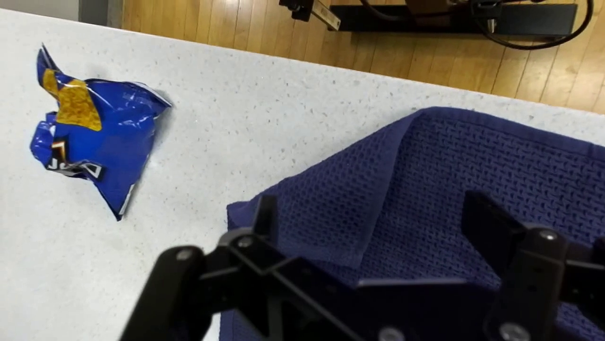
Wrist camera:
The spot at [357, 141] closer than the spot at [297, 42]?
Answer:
yes
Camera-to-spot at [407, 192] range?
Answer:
About 23.4 cm from the camera.
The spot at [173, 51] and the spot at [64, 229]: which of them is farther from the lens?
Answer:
The spot at [64, 229], it's more distant.
